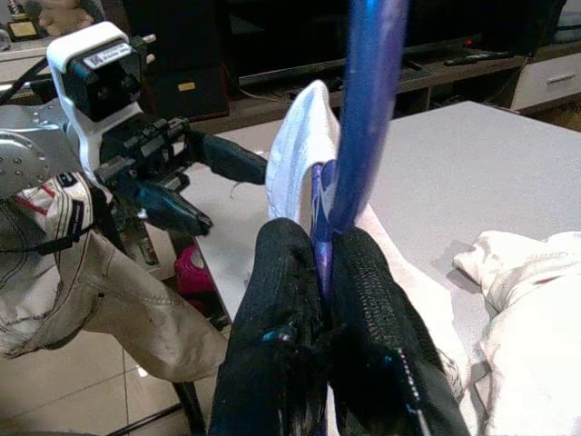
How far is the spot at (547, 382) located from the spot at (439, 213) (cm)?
Just about 27 cm.

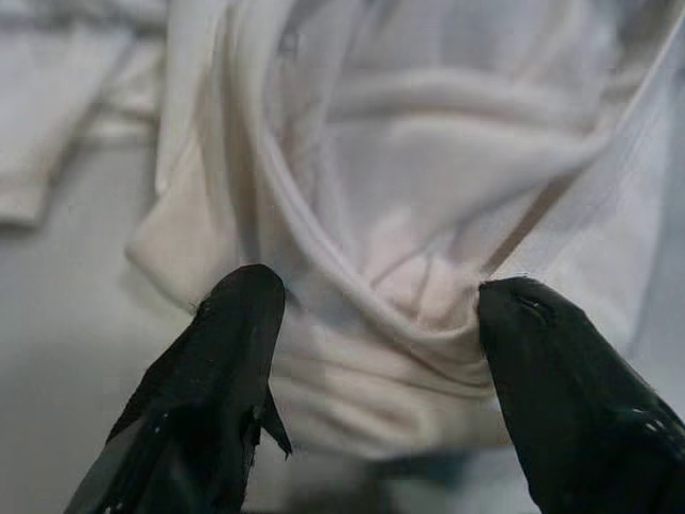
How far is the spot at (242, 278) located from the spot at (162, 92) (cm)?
Just about 9 cm.

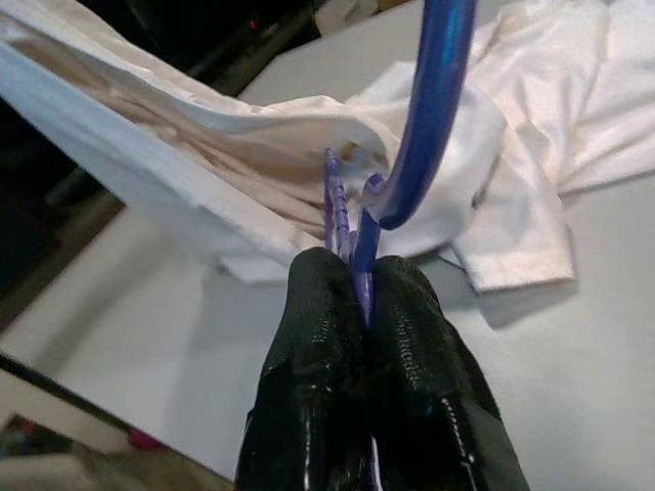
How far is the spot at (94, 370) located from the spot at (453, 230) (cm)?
Just about 33 cm.

